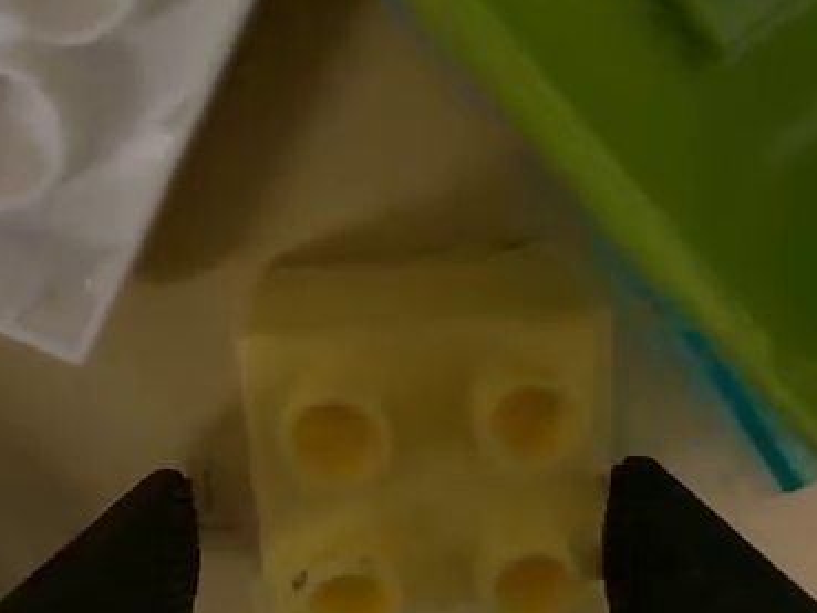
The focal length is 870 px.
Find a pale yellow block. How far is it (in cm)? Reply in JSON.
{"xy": [428, 399], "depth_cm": 7.7}
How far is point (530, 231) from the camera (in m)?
0.093
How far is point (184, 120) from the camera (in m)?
0.076
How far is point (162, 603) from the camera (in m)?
0.081
